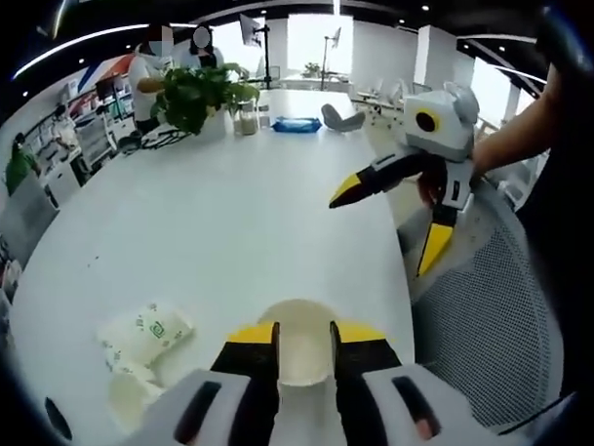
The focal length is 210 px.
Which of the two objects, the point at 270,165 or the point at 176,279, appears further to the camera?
the point at 270,165

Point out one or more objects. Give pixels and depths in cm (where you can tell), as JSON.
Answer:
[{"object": "potted plant", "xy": [195, 94], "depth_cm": 48.5}, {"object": "white table", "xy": [211, 217], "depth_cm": 37.8}, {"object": "grey mesh chair", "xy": [483, 313]}, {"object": "upright white paper cup", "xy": [302, 347], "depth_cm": 14.4}]

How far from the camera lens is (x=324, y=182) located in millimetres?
459

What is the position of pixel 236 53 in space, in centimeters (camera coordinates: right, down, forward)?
(-72.8, -199.4, 173.7)

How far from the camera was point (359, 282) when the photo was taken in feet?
0.918

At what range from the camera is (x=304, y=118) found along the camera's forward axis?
746 millimetres

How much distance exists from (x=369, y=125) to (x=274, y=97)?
2617mm

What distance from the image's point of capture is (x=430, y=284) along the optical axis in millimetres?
280

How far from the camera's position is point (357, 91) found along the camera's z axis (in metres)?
4.217

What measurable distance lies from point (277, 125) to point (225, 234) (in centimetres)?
52.1

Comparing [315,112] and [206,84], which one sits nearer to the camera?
[206,84]

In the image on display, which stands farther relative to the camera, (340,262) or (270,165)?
(270,165)

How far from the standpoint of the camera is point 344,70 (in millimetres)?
3963

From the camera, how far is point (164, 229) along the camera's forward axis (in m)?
0.353

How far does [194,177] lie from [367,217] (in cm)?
43.5

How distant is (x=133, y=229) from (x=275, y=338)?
0.440 meters

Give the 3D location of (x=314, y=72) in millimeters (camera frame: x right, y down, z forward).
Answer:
(323, -2967, 3282)

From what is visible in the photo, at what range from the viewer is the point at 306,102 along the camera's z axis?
1134mm
